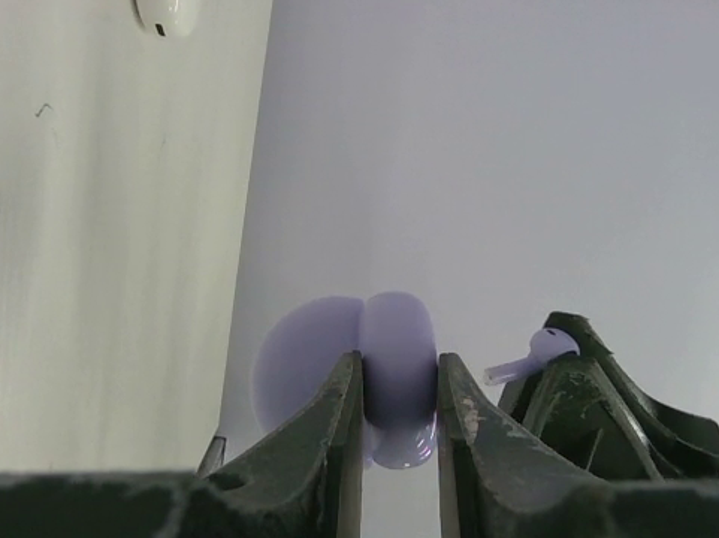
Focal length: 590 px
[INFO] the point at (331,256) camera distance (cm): 76.3
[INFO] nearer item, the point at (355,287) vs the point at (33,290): point at (33,290)
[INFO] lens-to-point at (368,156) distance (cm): 74.8
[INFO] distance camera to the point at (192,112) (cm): 37.6
